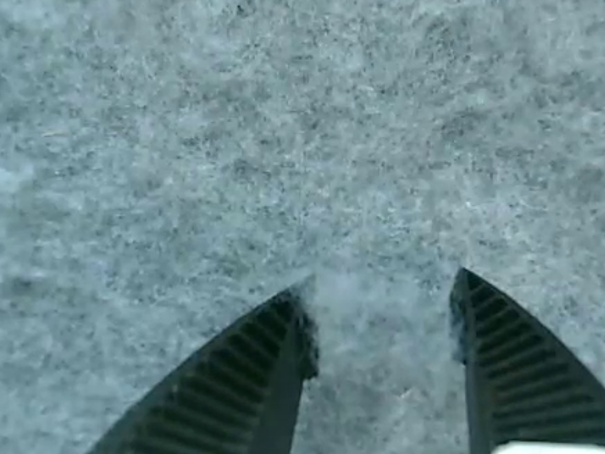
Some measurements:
> Taking depth into account, what's the distance between the spot at pixel (457,170) and the spot at pixel (90,62)?
8.3 cm
> The spot at pixel (134,373) — depth?
13.9 cm
> Distance of the spot at pixel (457,170) from camera < 6.8 cm?
No
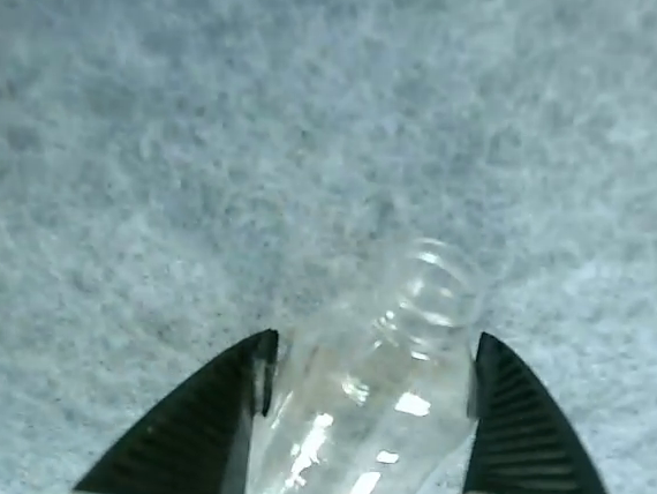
> Taking depth into account, what's the distance between the spot at pixel (36,394) and the spot at pixel (8,85)?
9.8 cm
> The spot at pixel (206,332) — depth?
13.8 cm
> Distance of the spot at pixel (367,200) from camera < 20 cm?
Yes
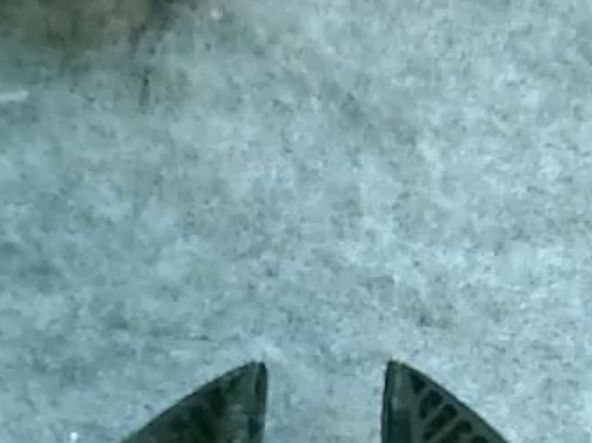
> Taking depth into account, what's the distance between the spot at pixel (76,157) and the spot at pixel (128,66)?
1.8 cm
> The spot at pixel (76,157) — depth?
13.5 cm
> Distance of the spot at pixel (68,99) from camera < 6 cm?
No
